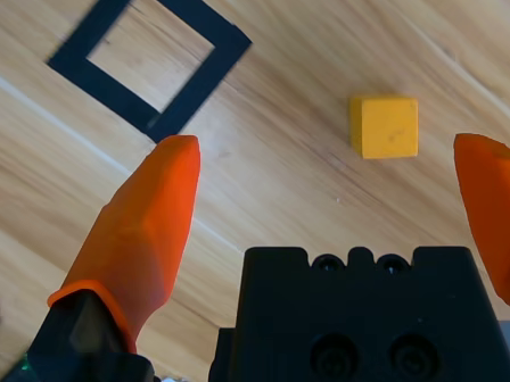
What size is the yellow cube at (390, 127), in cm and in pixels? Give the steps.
Actual size ≈ 4.6 cm
Opposite edges: (351, 127), (417, 127)
Size in the image = 417 - 351 = 66 px
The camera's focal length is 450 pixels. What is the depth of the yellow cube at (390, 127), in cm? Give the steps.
Depth = focal length × actual size / size in the image = 450 × 4.6 / 66 = 31.4 cm
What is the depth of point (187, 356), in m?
0.353
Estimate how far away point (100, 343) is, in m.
0.084
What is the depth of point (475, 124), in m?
0.353
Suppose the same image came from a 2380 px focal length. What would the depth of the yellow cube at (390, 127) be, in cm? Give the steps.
Depth = focal length × actual size / size in the image = 2380 × 4.6 / 66 = 165.9 cm
